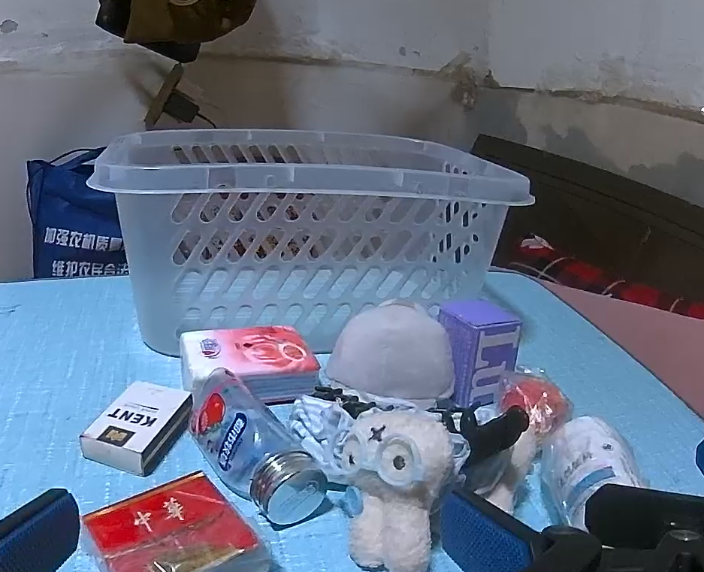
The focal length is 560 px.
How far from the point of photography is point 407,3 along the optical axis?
1309 mm

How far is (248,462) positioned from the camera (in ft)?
0.75

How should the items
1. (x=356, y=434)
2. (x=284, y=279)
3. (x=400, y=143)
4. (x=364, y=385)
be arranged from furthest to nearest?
(x=400, y=143), (x=284, y=279), (x=364, y=385), (x=356, y=434)

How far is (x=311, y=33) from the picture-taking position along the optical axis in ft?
3.98

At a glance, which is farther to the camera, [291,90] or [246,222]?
[291,90]

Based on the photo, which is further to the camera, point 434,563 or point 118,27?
point 118,27

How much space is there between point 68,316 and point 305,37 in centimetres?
102.0

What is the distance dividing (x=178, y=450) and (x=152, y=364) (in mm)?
95

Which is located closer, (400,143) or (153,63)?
(400,143)

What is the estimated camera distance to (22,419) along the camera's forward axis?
26.9 cm

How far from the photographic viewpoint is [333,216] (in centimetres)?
33.1

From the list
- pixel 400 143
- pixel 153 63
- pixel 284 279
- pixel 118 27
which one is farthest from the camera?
pixel 153 63

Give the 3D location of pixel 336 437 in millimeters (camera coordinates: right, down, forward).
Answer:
(-6, 67, 242)

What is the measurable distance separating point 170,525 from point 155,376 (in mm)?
156

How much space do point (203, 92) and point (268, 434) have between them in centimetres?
103.9

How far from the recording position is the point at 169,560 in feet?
0.57

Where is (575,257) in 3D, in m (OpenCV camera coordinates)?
(0.494, -0.075, 1.168)

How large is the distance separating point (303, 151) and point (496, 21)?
1243mm

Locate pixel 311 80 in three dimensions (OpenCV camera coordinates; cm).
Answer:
(-8.1, -48.4, 125.1)

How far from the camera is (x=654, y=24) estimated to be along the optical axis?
3.368 feet

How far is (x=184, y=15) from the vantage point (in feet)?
2.75

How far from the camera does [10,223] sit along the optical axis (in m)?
0.99

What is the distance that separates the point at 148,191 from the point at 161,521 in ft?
0.58
